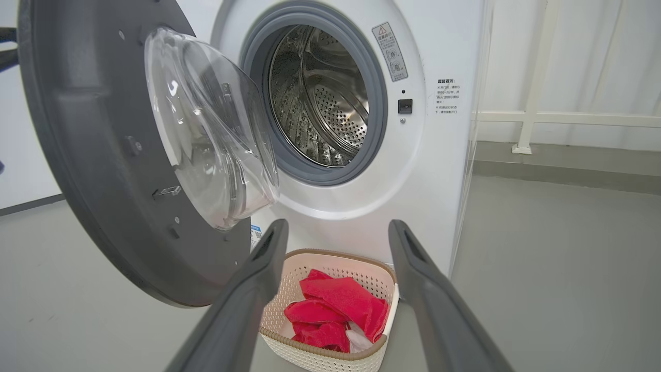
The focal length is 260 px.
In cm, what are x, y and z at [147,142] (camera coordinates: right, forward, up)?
(-15.4, 21.3, 3.4)

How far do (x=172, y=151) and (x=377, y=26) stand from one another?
314 millimetres

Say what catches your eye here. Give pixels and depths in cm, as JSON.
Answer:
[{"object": "basket", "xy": [330, 356], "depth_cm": 35.9}, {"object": "white rail", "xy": [532, 119], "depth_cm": 92.5}]

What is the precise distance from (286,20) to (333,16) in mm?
88

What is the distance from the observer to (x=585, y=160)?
3.093 feet

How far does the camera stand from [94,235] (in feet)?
0.59

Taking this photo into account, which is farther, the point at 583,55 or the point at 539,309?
the point at 583,55

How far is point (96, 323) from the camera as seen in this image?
65.7cm

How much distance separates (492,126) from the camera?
104.3 centimetres

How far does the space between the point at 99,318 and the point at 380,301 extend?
774mm

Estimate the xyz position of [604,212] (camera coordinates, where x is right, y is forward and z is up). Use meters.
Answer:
(0.884, 0.757, -0.096)

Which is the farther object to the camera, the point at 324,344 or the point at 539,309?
the point at 539,309

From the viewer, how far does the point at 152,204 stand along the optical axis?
210mm

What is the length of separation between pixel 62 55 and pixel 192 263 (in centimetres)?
19.0

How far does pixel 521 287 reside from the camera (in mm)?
574

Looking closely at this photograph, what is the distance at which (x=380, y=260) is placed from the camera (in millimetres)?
538

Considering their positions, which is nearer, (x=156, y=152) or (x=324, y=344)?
(x=156, y=152)

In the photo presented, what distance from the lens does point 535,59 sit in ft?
2.88
